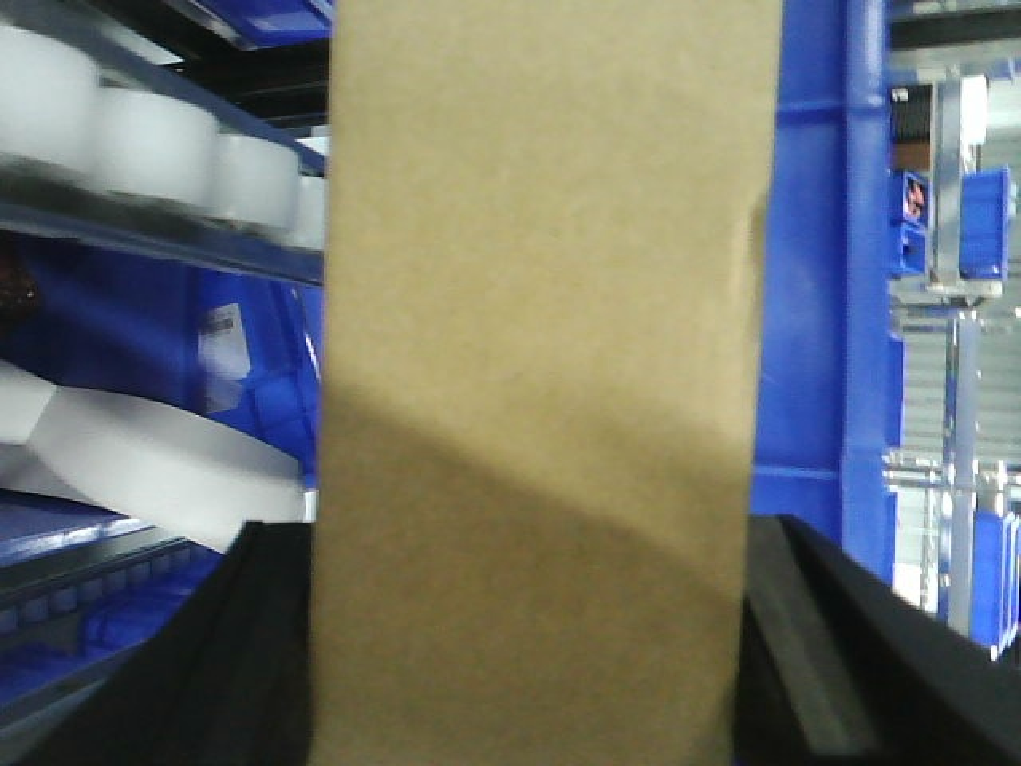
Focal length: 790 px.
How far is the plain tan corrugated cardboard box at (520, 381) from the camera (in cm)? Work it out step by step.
Physical span: about 4.7 cm
Edges: (324, 374), (755, 390)
Span in pixels = sqrt((755 - 324)^2 + (390 - 374)^2) = 431 px
Depth = focal length * physical span / span in pixels = 790 * 4.7 / 431 = 8.6 cm
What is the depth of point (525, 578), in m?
0.087
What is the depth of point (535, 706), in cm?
8.6
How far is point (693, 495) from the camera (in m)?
0.084
